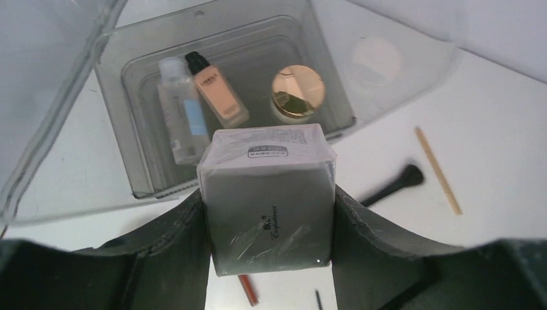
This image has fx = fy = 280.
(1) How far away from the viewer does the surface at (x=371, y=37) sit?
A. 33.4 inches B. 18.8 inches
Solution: B
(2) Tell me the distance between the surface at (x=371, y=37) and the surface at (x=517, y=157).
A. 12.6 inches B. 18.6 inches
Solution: A
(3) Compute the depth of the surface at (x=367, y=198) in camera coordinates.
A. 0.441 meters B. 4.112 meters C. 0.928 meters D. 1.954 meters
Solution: A
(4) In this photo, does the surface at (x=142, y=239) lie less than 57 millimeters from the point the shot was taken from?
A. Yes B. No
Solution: B
